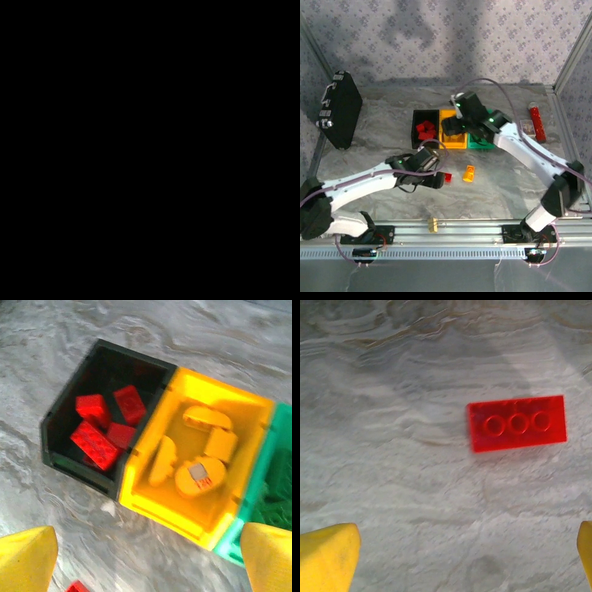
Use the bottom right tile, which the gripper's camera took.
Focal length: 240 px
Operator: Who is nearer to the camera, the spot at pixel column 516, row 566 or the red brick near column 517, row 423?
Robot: Should be the red brick near column 517, row 423.
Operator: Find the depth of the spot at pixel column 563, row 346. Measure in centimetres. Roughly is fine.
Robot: It's 17 centimetres away.
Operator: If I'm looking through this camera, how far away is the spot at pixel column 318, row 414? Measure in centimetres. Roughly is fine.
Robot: Its depth is about 17 centimetres.
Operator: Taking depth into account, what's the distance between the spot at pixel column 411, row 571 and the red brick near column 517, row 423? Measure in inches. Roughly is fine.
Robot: Straight line: 5 inches.
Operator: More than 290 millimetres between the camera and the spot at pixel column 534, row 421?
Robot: no
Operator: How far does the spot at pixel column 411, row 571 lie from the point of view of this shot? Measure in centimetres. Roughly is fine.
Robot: Looks like 17 centimetres.
